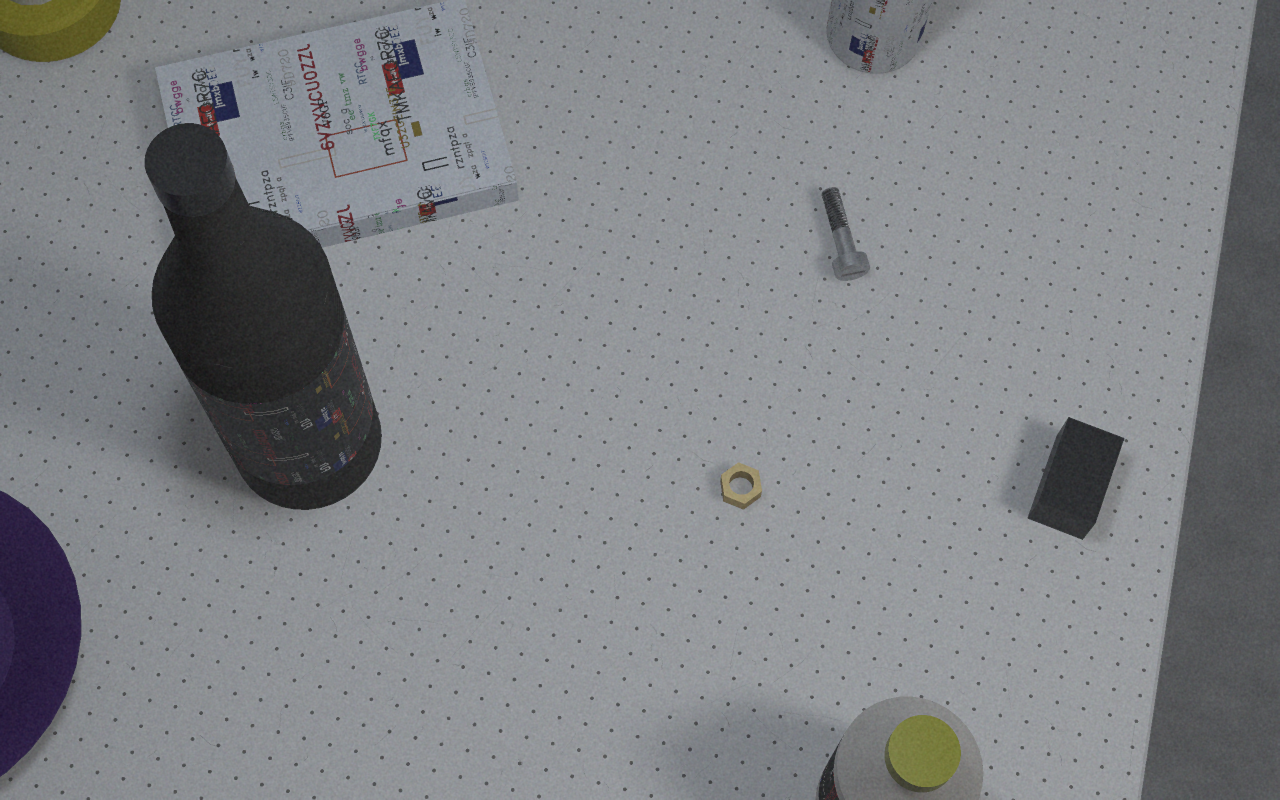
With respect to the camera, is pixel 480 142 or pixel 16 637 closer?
pixel 16 637

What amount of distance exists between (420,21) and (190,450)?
26.5 centimetres

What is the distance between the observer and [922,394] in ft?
3.265

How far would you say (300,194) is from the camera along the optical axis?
3.304 feet

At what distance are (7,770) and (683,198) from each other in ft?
1.469

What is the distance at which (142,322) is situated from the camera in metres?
1.004

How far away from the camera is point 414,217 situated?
101.8 centimetres

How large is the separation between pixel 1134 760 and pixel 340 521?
408mm

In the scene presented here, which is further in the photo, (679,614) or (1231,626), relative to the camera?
(1231,626)

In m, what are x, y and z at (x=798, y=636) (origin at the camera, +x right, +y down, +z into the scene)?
(0.078, 0.117, 0.948)

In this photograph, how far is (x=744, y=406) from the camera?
0.992m

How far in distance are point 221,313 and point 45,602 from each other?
245mm

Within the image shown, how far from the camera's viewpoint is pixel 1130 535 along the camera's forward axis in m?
0.969

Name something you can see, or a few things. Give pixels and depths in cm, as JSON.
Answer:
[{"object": "book", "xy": [355, 122], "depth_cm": 102.3}, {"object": "bottle", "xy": [259, 330], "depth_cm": 78.1}]

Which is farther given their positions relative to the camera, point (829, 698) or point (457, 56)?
point (457, 56)

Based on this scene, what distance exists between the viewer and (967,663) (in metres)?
0.944

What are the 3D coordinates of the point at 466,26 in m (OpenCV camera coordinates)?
(-0.095, -0.204, 1.045)

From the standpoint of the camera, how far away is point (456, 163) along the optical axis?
1.015 m
